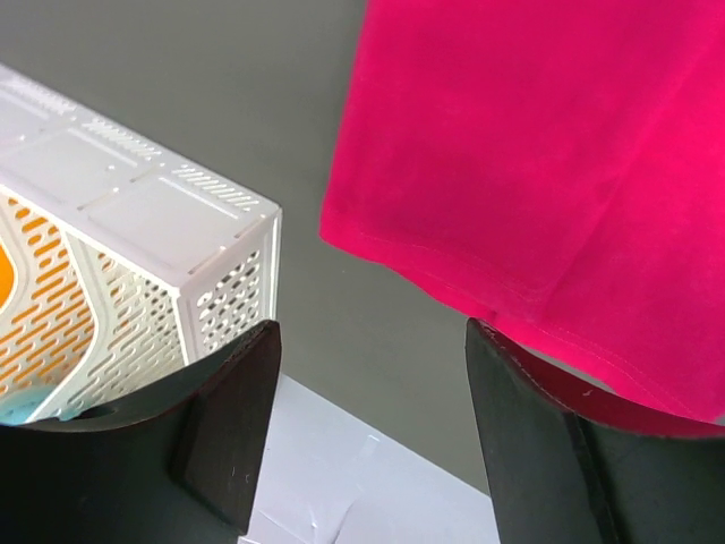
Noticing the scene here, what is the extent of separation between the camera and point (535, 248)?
0.659ft

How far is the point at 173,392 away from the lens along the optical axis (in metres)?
0.09

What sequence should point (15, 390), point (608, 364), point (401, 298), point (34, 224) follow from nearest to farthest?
1. point (608, 364)
2. point (401, 298)
3. point (34, 224)
4. point (15, 390)

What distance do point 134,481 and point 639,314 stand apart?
8.22 inches

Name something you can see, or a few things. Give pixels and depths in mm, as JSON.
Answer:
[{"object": "red cloth", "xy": [544, 149], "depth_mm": 174}]

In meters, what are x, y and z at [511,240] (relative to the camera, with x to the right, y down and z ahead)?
(0.066, -0.015, 0.204)

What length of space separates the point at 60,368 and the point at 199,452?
408mm

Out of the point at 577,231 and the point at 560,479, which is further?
the point at 577,231

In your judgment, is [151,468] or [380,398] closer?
[151,468]

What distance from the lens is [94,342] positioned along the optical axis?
0.30 m

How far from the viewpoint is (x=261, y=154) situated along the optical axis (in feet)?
0.86

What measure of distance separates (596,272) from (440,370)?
13.2cm

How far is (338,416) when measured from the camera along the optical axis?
462 millimetres

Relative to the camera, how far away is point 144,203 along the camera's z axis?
0.843ft

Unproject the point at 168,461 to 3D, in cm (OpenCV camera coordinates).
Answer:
(-3.2, 3.0, 7.1)

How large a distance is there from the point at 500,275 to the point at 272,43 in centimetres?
15.9

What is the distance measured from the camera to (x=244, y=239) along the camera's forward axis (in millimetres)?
258

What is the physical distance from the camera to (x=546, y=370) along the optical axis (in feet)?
0.32
